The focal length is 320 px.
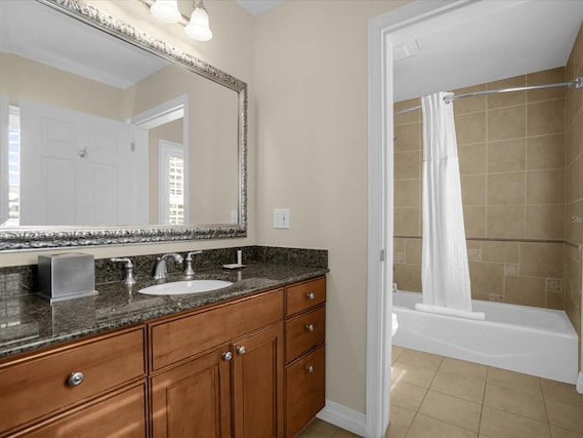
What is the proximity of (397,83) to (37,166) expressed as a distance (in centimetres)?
293

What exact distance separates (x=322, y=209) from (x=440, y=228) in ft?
5.00

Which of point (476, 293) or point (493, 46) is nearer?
point (493, 46)

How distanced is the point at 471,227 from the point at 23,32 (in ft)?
11.6

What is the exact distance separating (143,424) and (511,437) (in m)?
1.78

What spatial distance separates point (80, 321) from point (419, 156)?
135 inches

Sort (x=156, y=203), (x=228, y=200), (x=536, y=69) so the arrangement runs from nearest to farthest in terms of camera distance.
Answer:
(x=156, y=203)
(x=228, y=200)
(x=536, y=69)

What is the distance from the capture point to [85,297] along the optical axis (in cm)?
104

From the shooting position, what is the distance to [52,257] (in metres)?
1.00

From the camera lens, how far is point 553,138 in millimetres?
2819

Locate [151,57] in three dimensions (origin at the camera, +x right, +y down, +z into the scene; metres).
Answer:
(-0.66, -0.76, 1.47)

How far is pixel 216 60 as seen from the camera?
1.80 m

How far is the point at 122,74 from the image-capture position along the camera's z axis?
4.52 ft

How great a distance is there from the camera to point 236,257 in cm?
192

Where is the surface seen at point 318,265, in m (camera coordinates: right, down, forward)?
(0.15, 0.26, 1.79)

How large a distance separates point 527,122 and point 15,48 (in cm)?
361

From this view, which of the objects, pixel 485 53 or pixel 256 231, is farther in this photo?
pixel 485 53

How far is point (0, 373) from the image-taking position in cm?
63

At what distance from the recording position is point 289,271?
1656 millimetres

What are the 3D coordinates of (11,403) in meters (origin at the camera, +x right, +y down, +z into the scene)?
(-0.59, 0.39, 0.65)

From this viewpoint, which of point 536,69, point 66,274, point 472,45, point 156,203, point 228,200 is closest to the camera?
point 66,274

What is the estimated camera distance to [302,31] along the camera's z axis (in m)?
1.84

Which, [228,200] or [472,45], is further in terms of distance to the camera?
[472,45]
